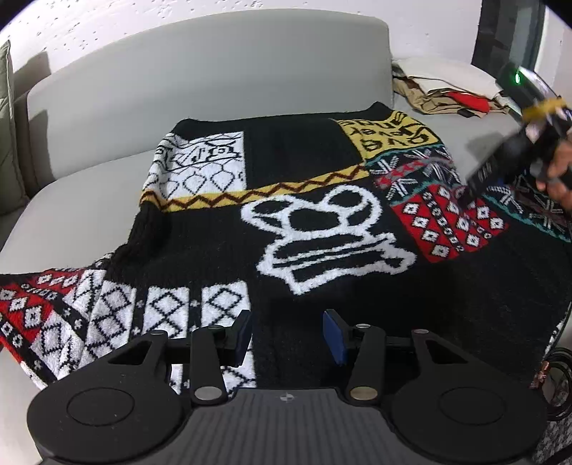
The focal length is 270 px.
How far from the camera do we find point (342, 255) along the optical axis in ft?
0.784

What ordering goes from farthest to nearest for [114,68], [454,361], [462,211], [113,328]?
[114,68], [462,211], [113,328], [454,361]

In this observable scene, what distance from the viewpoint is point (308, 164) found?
33.8 cm

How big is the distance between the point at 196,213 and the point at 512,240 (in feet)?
1.224

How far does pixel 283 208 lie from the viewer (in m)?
0.290

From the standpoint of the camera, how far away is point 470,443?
0.035 m

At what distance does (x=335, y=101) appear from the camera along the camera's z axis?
445mm

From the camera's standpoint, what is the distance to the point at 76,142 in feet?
1.300

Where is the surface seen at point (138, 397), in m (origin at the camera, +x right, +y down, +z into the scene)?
(-0.038, 0.037, 0.052)

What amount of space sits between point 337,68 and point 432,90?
0.181 meters

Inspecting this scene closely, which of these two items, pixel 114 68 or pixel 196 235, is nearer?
pixel 196 235

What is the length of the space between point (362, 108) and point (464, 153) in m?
0.224

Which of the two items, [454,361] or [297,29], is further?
[297,29]

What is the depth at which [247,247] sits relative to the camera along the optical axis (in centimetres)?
25.1

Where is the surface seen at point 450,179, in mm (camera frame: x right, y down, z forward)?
(211, -96, 297)

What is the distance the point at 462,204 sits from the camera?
0.875 ft

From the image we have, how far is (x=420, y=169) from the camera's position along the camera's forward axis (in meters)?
0.309

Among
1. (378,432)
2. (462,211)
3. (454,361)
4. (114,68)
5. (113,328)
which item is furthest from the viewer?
(114,68)

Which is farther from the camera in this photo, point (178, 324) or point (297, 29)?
point (297, 29)

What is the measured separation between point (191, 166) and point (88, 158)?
304 millimetres

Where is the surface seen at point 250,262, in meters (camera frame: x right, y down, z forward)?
(-0.035, 0.010, 0.236)

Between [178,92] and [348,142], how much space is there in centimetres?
32.5
